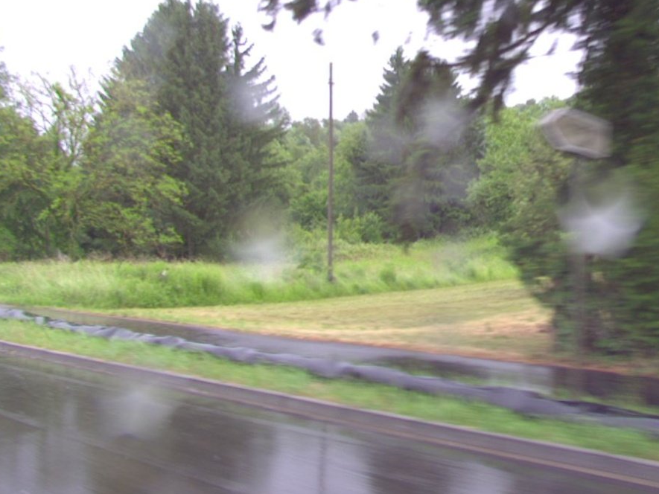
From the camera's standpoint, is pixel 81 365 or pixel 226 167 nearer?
pixel 81 365

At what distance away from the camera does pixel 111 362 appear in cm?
1190

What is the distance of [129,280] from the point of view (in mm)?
28443

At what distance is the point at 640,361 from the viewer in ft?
30.4

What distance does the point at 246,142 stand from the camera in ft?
188

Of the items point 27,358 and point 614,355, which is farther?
point 27,358

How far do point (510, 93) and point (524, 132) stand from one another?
1905 inches

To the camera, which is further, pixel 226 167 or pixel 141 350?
pixel 226 167

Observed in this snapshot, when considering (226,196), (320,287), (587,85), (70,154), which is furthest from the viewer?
(226,196)

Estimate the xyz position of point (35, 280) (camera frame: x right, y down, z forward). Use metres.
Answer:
(-10.40, 1.19, 28.89)

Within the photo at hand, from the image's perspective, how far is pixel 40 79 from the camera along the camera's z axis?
45456mm

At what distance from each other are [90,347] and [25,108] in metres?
36.5

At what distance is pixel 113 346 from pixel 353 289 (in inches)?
933

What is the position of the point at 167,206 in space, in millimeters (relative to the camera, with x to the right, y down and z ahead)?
(-11210, -2793, 55304)

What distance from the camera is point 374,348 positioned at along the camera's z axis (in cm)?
1221

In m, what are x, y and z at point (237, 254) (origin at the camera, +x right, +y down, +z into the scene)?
(-6.90, 0.59, 59.92)

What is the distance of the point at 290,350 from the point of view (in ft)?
40.3

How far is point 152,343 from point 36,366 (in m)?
3.57

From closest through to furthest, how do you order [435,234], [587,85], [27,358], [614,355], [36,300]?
[614,355]
[587,85]
[27,358]
[36,300]
[435,234]

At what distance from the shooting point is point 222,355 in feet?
36.0

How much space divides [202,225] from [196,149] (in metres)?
5.44

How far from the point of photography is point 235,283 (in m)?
32.0

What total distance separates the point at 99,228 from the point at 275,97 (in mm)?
17463
